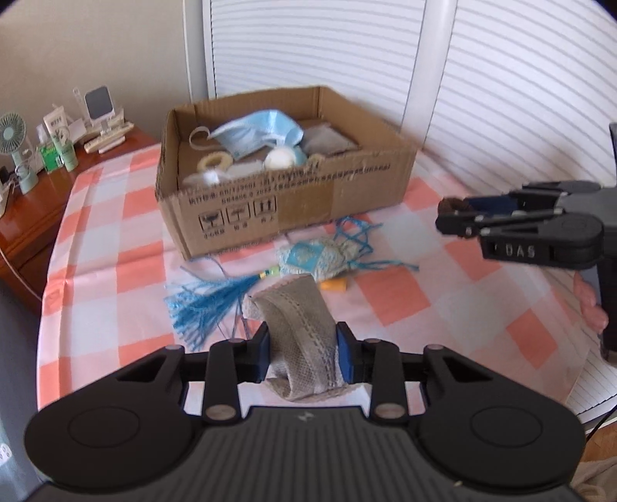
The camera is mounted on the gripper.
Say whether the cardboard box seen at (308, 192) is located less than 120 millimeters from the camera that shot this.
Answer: no
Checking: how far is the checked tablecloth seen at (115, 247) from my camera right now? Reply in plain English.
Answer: Somewhere near 272 millimeters.
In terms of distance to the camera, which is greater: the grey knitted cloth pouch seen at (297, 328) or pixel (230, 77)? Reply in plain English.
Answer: Pixel (230, 77).
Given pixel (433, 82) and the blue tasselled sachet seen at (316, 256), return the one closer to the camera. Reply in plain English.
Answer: That would be the blue tasselled sachet seen at (316, 256).
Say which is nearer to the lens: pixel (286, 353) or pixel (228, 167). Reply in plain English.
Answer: Pixel (286, 353) is nearer.
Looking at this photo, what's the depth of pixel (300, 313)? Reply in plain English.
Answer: Somewhere near 140 millimeters.
